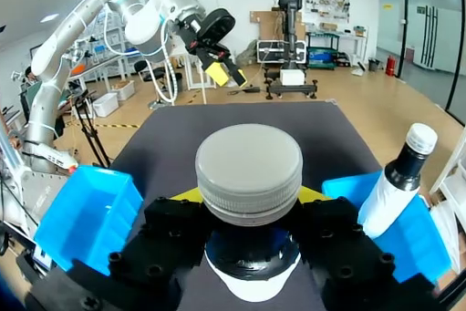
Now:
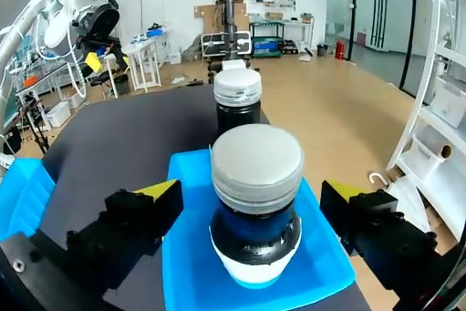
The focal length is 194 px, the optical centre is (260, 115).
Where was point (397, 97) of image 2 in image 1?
[443, 119]
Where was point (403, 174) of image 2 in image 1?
[444, 199]
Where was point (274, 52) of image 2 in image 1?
[328, 64]
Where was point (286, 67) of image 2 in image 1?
[339, 80]
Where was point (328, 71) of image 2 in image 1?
[379, 87]
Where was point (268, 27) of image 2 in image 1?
[323, 38]
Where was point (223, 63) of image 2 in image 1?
[282, 71]
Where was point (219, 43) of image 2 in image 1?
[275, 50]
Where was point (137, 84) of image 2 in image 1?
[191, 84]
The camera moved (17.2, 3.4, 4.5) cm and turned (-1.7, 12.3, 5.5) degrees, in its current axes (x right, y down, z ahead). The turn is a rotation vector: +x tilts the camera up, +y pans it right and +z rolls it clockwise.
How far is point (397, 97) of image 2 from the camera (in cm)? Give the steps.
Same point in image 1: (443, 119)
Lens distortion: too large to triangulate
Depth by eye ≈ 240.0 cm
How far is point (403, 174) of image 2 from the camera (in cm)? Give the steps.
Same point in image 1: (444, 199)
Lens distortion: too large to triangulate
Depth by eye ≈ 113.0 cm
